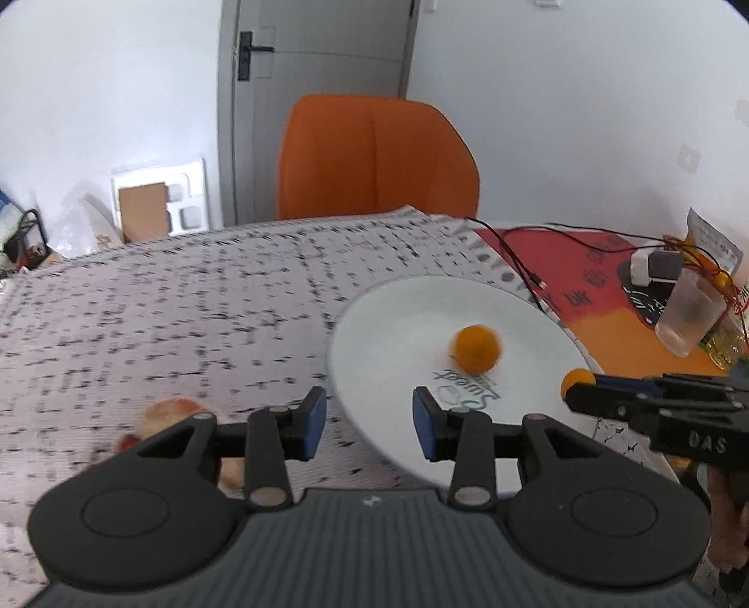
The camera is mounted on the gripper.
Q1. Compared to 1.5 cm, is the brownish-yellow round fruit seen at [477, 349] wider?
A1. Yes

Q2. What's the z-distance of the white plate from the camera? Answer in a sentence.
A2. The white plate sits about 27.8 cm away.

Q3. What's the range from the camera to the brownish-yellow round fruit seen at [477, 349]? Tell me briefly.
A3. Roughly 25.5 cm from the viewpoint.

